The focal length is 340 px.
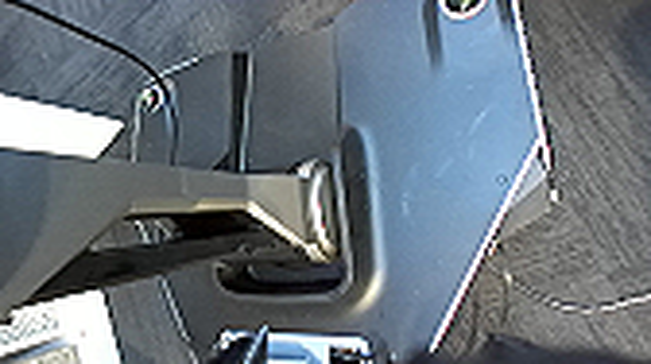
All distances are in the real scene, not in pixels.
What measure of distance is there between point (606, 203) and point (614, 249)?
0.078 meters

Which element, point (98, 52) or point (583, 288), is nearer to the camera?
point (583, 288)

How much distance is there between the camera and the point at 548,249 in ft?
1.974

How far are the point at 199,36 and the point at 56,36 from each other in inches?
27.54

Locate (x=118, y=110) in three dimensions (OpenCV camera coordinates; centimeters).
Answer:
(-69.3, -26.2, 118.0)

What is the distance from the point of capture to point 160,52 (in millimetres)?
1124

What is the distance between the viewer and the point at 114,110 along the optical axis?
118.6cm

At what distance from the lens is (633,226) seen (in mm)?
550

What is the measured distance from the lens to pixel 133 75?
1.157 metres

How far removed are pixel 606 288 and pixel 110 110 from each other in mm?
1438

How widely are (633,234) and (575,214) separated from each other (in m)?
0.082

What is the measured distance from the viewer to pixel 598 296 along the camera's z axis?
56.9 cm

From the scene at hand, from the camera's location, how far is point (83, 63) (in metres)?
1.250

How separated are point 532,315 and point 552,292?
0.054 meters

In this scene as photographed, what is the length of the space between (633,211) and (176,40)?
1229mm

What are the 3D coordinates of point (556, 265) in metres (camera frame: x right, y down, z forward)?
(0.424, 0.142, 0.595)

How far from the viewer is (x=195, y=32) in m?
1.064

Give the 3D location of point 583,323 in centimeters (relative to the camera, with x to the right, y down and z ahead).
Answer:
(45.9, 23.8, 57.8)

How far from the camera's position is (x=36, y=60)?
1.337m
